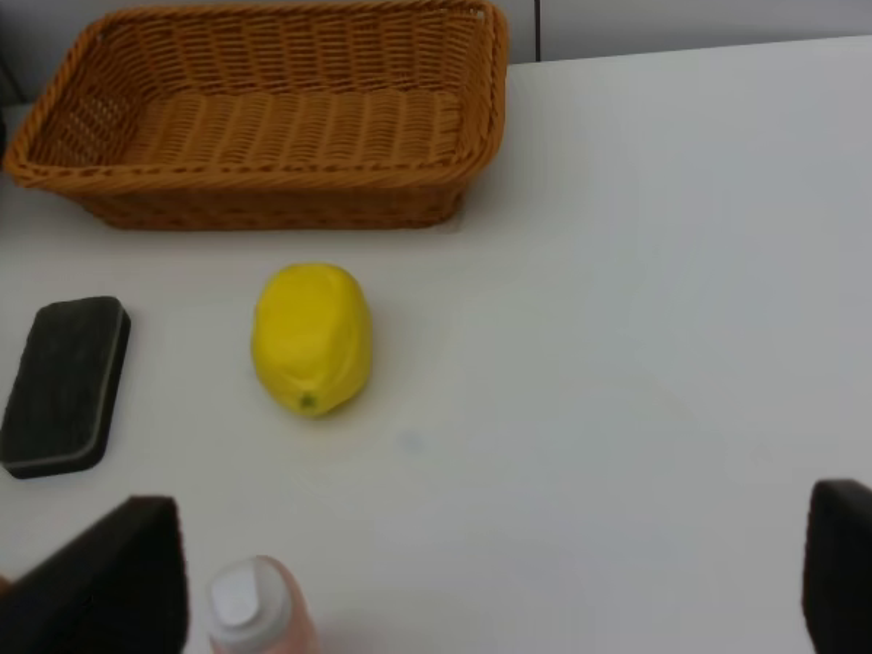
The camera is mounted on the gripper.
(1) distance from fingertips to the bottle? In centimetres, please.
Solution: 18.2cm
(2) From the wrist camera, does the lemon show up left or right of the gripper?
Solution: left
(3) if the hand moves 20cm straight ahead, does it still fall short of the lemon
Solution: yep
